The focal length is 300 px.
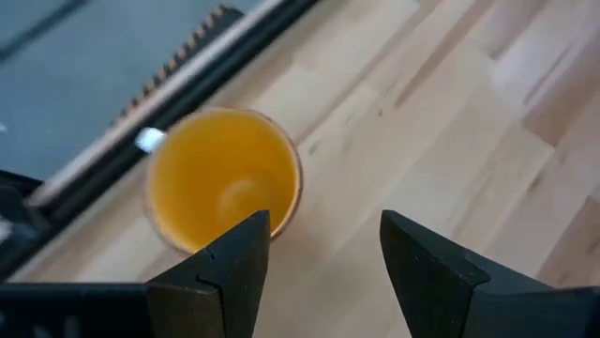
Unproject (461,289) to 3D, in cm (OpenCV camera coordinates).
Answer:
(3.3, 2.5, 6.3)

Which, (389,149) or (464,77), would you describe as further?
(464,77)

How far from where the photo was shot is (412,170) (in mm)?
275

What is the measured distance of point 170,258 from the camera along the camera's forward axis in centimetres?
25.1

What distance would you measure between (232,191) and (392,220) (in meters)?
0.175

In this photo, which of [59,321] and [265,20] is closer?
[59,321]

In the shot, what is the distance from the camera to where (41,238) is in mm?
244

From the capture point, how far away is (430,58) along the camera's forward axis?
308 millimetres

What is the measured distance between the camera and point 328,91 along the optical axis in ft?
0.973

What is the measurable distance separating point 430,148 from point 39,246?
0.348 meters

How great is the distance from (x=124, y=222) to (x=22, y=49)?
1.607 meters

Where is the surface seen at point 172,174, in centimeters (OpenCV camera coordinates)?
(-7.4, 0.2, 17.4)

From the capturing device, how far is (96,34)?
133.6 centimetres

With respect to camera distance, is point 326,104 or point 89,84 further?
point 89,84

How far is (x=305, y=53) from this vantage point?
30.8 centimetres

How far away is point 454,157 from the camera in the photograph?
0.915 ft

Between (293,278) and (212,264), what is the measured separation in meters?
0.195

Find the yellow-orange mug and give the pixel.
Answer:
[223, 178]
